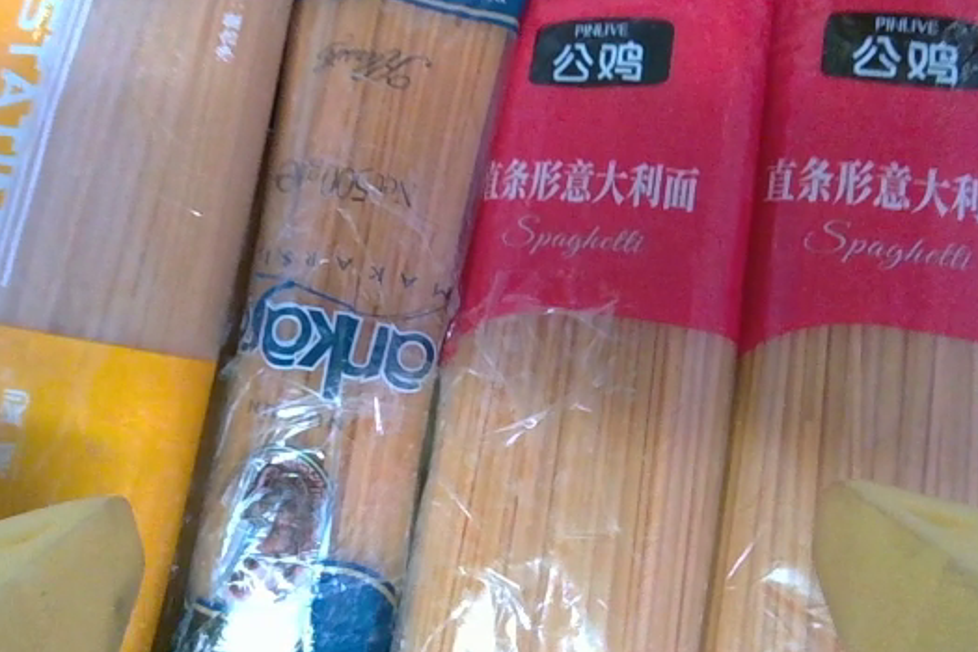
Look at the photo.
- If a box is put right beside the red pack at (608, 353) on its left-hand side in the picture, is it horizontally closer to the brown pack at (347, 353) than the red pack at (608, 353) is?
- yes
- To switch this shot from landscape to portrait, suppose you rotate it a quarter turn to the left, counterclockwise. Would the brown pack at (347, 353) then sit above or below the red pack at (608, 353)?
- below
